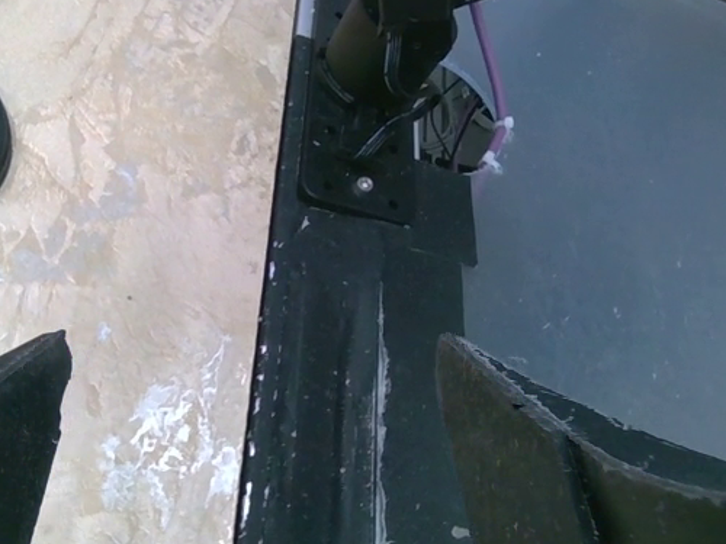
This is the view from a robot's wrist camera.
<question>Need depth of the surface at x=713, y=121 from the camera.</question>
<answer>568mm</answer>
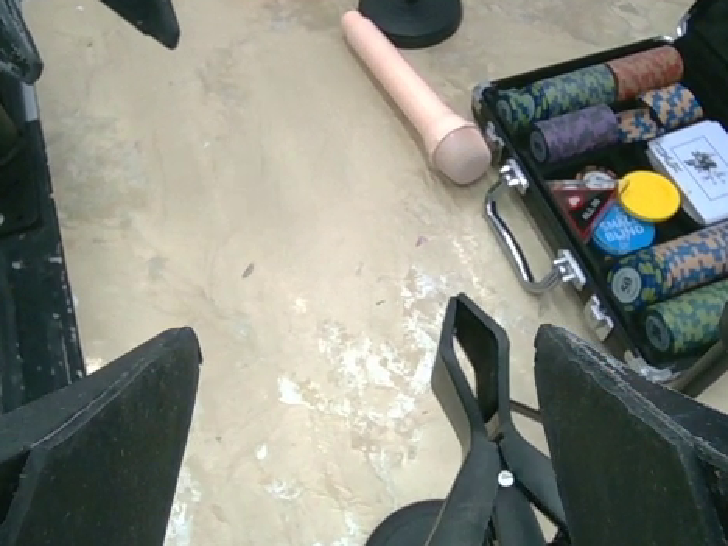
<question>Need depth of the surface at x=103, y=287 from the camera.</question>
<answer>552mm</answer>
